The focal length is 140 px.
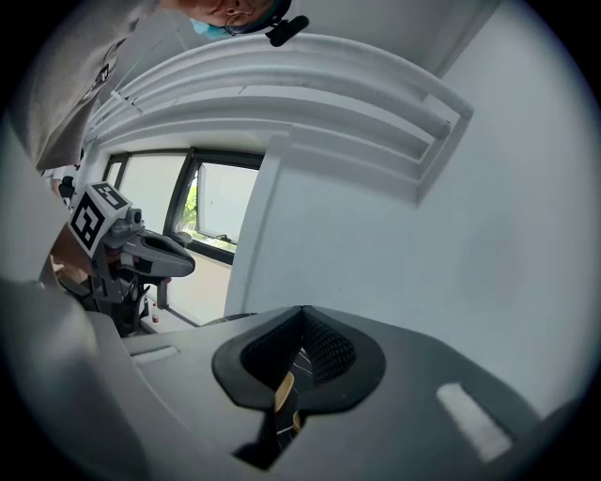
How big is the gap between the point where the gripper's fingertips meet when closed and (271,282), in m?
0.76

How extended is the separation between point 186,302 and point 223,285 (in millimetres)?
545

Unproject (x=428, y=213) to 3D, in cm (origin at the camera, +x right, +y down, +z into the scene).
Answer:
(71.7, -13.6, 64.0)

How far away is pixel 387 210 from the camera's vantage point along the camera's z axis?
30.97 inches

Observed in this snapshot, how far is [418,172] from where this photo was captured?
76.6 cm

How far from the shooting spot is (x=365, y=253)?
79.5 cm

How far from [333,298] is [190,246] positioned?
50.70 inches

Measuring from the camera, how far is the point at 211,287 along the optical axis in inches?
44.84

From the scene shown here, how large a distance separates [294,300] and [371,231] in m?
0.62

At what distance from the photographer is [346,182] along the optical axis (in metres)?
0.79

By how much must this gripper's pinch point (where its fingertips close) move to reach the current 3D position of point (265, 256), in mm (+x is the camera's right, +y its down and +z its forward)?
(-210, 60, 709)

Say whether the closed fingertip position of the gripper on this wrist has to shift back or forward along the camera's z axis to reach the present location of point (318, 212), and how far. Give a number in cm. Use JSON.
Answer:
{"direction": "forward", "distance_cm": 69.4}

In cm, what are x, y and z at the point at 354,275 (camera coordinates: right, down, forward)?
(31.1, 22.6, 79.8)

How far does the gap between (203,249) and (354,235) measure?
1.21 meters

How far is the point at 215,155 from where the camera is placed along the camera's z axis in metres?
1.02

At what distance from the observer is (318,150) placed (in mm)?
792

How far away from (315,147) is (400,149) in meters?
0.59

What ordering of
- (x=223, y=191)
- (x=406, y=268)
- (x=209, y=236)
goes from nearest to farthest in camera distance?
(x=406, y=268) < (x=223, y=191) < (x=209, y=236)

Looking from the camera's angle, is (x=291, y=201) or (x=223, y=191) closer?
(x=291, y=201)

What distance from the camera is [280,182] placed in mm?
801

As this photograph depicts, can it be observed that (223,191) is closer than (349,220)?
No

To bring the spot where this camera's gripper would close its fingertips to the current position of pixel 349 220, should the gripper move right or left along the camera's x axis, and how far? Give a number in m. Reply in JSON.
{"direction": "right", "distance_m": 0.285}

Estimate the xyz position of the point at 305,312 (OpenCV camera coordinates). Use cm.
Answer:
(0.3, 5.6, 9.8)

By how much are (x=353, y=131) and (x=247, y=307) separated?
4.343 feet

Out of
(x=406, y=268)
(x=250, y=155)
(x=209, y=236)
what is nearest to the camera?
(x=406, y=268)

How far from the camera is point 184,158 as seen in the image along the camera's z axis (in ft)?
3.54

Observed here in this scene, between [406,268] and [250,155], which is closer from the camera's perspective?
[406,268]
